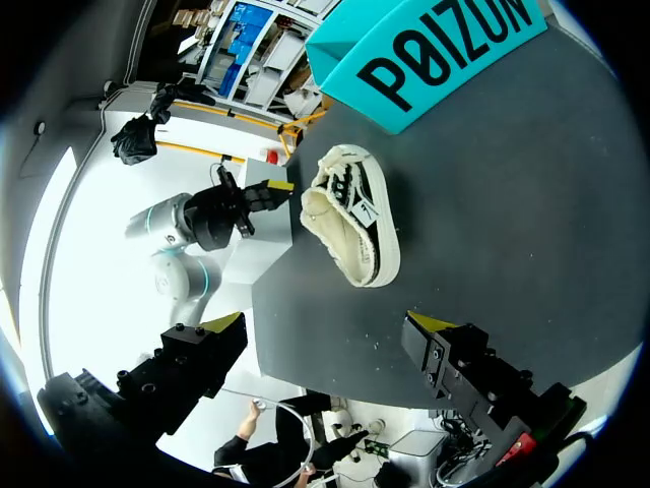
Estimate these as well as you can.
If I'm looking through this camera, how far away is point (x=335, y=200)? 27.1 centimeters
I need to know which of point (x=173, y=169) and point (x=240, y=136) is farther from the camera. Point (x=240, y=136)
What distance separates point (x=173, y=169) from point (x=285, y=348)? 191.5 centimeters
